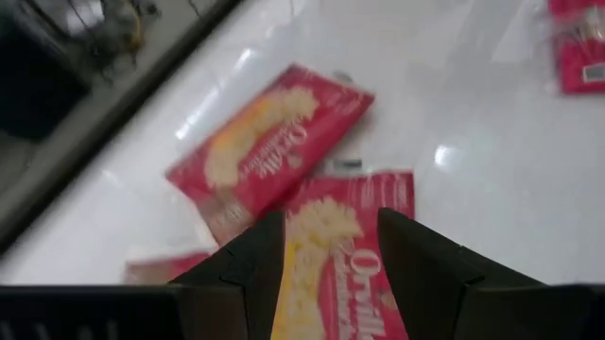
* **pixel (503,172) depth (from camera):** 0.20 m
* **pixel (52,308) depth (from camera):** 0.03 m
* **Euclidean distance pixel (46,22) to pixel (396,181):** 2.97 m
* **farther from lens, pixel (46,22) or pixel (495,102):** pixel (46,22)
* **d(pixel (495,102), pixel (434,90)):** 0.05 m
